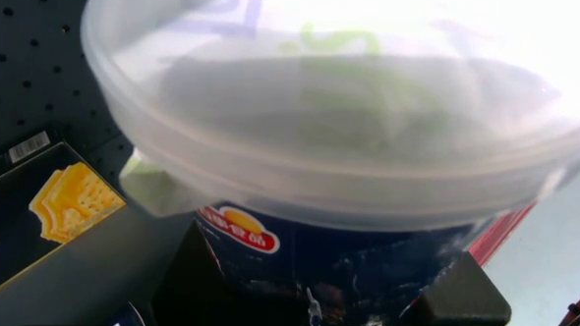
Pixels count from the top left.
Give me the range from the camera to point (66, 189).
Answer: Roughly 10.9 inches.
What's the depth of point (65, 252) in this frame?
Answer: Roughly 12.1 inches.
Find the distance between point (148, 246) and the camera.
Answer: Roughly 12.0 inches.
closer one? point (38, 63) / point (134, 258)
Answer: Point (38, 63).
How far does the camera sit from point (26, 77)?
Answer: Roughly 9.7 inches.
Point (37, 114) is how far from the camera?
Answer: Roughly 10.5 inches.
